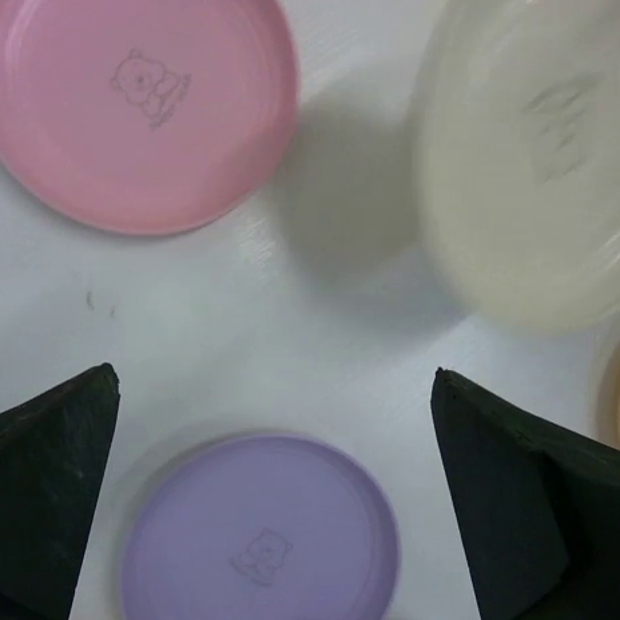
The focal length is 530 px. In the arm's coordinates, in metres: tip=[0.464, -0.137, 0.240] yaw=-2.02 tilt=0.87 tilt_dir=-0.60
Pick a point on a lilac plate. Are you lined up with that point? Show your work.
Lilac plate: at (257, 536)
Where the gripper would land if lowered vertically: (234, 339)
Offset right in the image ≈ 0.015 m
Offset up in the image ≈ -0.145 m
Image right, in the arm's axes = (cos(yaw), sin(yaw)) = (cos(-2.02), sin(-2.02)) = (-0.434, -0.901)
Image up, in the arm's axes = (-sin(yaw), cos(yaw)) = (0.901, -0.434)
Move = offset right · image right + offset up · image up = 0.015 · (-0.434, -0.901) + (-0.145) · (0.901, -0.434) = (-0.137, 0.049) m
Target = tip + move = (0.464, -0.137) + (-0.137, 0.049) = (0.327, -0.088) m
Length of the move = √((-0.137)² + 0.049²) = 0.145 m
Lined up (within 0.02 m)? 0.145 ≥ 0.02, so no
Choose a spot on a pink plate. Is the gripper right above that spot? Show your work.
Pink plate: at (130, 108)
Where the gripper would land if lowered vertically: (234, 339)
Offset right in the image ≈ -0.067 m
Offset up in the image ≈ 0.151 m
Image right, in the arm's axes = (cos(yaw), sin(yaw)) = (cos(-2.02), sin(-2.02)) = (-0.434, -0.901)
Image up, in the arm's axes = (-sin(yaw), cos(yaw)) = (0.901, -0.434)
Move = offset right · image right + offset up · image up = -0.067 · (-0.434, -0.901) + 0.151 · (0.901, -0.434) = (0.165, -0.005) m
Target = tip + move = (0.464, -0.137) + (0.165, -0.005) = (0.629, -0.142) m
Length of the move = √(0.165² + (-0.005)²) = 0.165 m
Lined up (within 0.02 m)? 0.165 ≥ 0.02, so no
